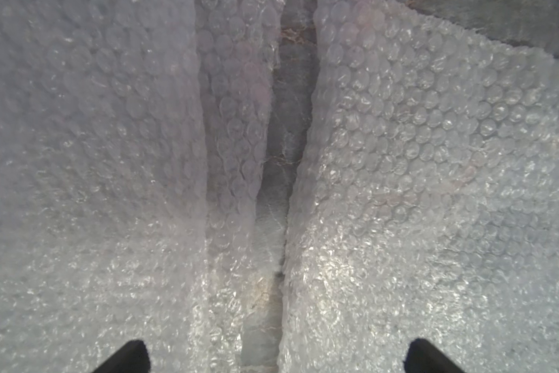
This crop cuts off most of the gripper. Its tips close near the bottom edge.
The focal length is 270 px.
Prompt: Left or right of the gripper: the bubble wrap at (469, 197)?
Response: Right

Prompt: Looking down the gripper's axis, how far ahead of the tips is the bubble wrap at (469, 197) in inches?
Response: 3.9 inches

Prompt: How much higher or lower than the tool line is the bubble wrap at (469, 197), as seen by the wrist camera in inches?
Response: 0.5 inches up

